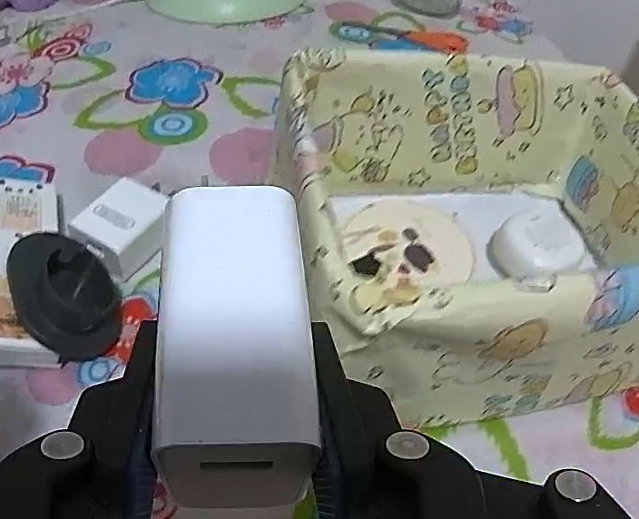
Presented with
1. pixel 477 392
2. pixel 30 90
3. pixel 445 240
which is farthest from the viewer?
pixel 30 90

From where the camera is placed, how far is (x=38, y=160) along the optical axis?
33.8 cm

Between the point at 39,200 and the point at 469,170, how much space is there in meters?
0.246

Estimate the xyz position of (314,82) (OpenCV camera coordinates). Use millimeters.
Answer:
(-1, -86, 262)

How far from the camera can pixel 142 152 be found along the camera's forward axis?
35.3 cm

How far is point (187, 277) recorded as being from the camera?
0.100 metres

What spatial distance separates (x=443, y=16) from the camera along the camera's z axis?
21.92 inches

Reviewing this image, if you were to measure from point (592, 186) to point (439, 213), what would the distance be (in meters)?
0.097

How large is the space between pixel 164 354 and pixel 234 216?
32 millimetres

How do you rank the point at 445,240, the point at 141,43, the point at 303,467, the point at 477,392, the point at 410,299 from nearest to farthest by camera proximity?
1. the point at 303,467
2. the point at 410,299
3. the point at 477,392
4. the point at 445,240
5. the point at 141,43

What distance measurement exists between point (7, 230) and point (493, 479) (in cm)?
26.1

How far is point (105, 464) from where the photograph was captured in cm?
7.6

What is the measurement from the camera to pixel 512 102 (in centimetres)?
28.8

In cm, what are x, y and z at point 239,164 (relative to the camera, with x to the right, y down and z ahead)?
(-5.1, -6.1, 35.3)

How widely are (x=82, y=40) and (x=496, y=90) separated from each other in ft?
1.273

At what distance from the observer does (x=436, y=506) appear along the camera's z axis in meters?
0.071

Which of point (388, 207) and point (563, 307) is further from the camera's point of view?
point (388, 207)

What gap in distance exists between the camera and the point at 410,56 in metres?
0.266

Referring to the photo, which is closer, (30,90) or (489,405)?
(489,405)

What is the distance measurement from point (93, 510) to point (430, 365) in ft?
0.433

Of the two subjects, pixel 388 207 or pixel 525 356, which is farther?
pixel 388 207

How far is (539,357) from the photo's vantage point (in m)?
0.187

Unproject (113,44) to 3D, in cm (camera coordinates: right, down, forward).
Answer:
(-18.8, -19.9, 46.4)
